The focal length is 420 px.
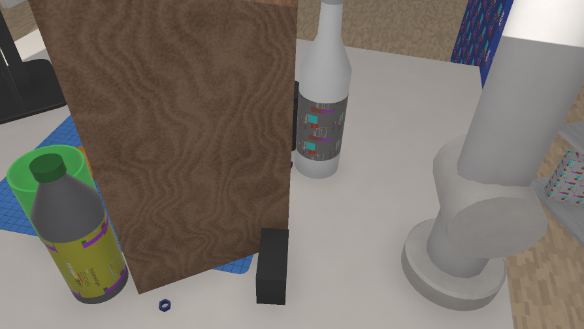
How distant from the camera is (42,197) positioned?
0.42 meters

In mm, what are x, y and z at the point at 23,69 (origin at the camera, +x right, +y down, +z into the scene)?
(-534, -189, 832)

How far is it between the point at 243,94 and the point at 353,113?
479mm

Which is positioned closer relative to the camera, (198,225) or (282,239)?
(198,225)

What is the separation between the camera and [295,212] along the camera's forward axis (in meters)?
0.65

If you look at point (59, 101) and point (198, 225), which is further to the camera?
point (59, 101)

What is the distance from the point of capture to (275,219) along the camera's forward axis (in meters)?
0.56

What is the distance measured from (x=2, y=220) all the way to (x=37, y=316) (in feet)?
0.62

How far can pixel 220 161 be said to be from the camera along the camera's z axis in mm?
454

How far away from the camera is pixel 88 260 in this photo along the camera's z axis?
47.1 cm

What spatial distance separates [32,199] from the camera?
0.52 metres

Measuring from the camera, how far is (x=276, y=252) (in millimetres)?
524

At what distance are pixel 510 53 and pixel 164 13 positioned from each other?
0.29m

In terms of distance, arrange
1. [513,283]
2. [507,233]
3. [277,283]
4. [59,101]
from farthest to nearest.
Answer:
[513,283] > [59,101] > [277,283] > [507,233]

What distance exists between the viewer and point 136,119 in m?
0.38

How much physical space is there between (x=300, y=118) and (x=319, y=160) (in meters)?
0.08

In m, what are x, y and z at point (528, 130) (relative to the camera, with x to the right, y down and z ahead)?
(0.212, -0.031, 0.377)
